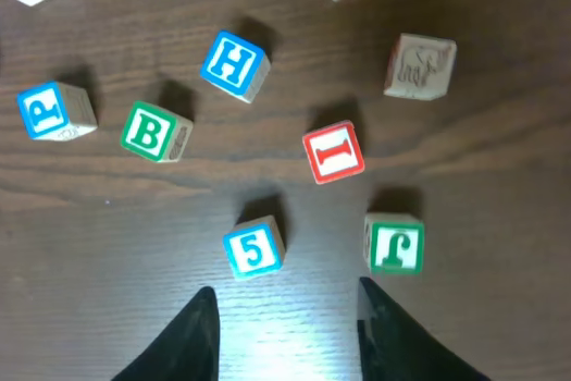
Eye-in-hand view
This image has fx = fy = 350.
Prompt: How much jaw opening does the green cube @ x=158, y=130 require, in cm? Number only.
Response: 3.7

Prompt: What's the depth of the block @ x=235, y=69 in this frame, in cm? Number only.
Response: 20.7

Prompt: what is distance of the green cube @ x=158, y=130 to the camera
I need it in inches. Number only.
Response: 8.4

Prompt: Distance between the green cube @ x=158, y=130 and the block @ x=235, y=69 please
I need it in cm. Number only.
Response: 6.0

